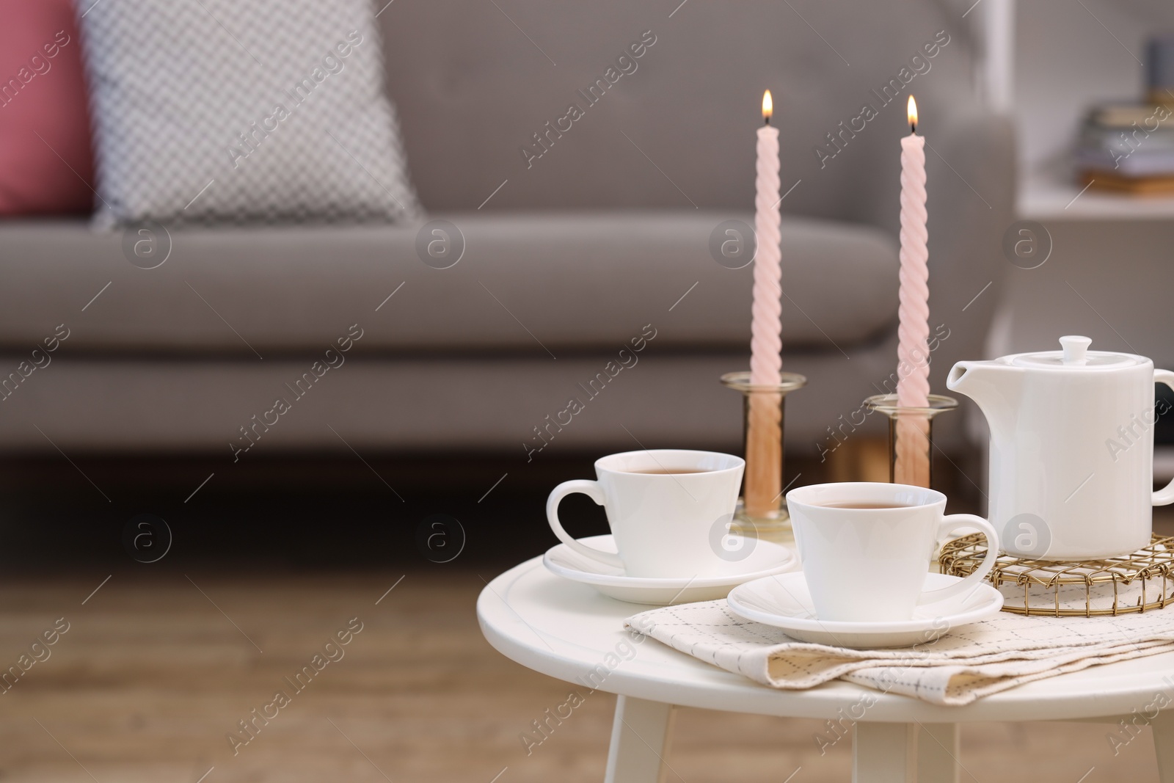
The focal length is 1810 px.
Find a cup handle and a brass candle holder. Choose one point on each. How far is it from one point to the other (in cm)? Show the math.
Cup handle: at (558, 525), depth ≈ 108.3 cm
Brass candle holder: at (762, 452), depth ≈ 117.3 cm
Difference in the image plane ≈ 13.7 cm
Depth difference = 117.3 - 108.3 = 9.0 cm
Total distance = sqrt(difference in the image plane^2 + depth difference^2) = sqrt(13.7^2 + 9.0^2) = 16.4 cm
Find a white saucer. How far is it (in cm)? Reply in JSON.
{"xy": [858, 635], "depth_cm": 91.4}
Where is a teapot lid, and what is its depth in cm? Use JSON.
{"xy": [1077, 357], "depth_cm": 101.9}
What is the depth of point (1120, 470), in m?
0.995
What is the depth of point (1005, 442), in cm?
101.8
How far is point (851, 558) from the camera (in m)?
0.925
